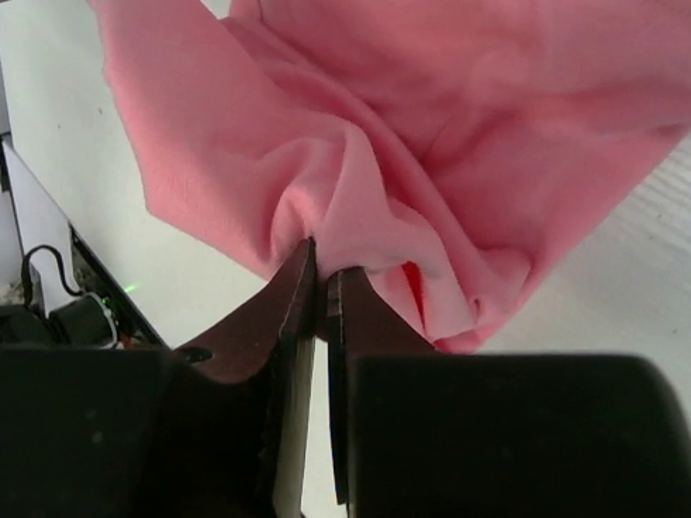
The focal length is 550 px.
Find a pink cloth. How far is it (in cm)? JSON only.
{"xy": [436, 85], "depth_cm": 22.8}
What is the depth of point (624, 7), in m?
0.167
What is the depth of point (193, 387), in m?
0.036
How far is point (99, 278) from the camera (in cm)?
63.0
